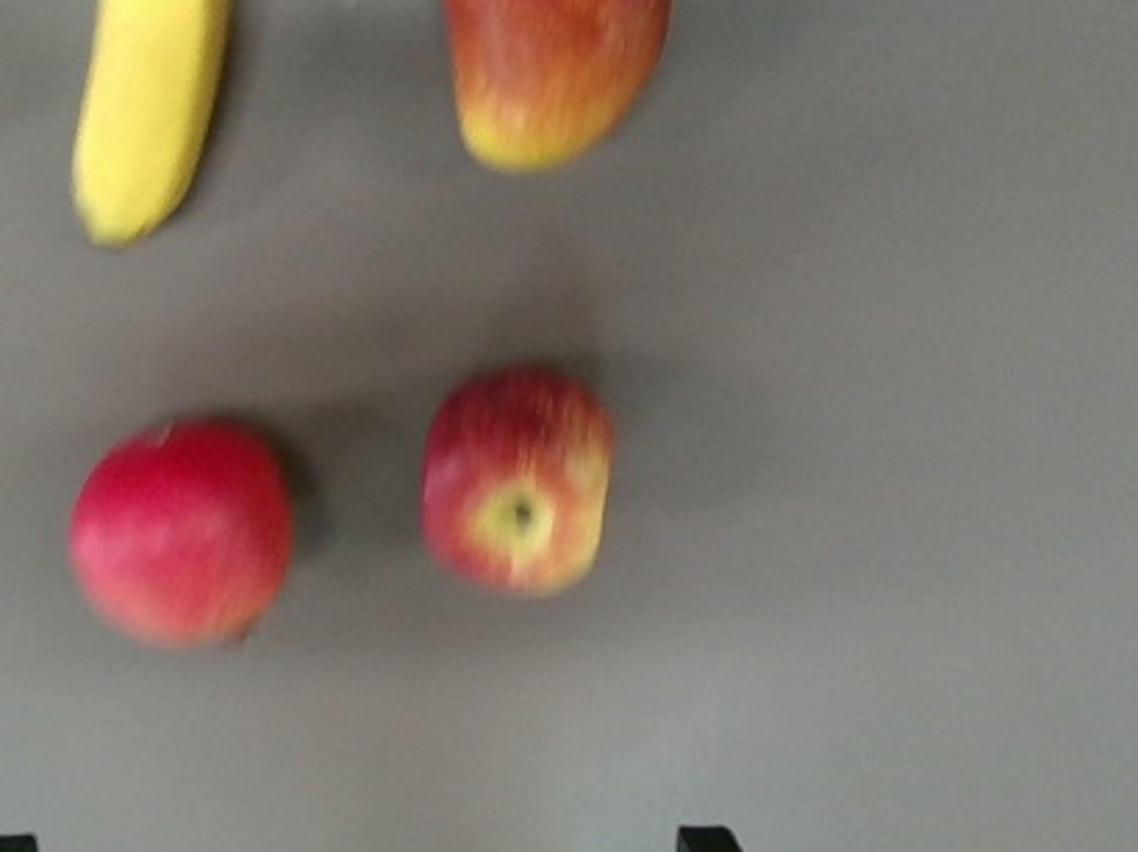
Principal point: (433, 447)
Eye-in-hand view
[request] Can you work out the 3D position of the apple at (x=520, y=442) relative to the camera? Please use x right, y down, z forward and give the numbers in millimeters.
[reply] (28, -2, 345)
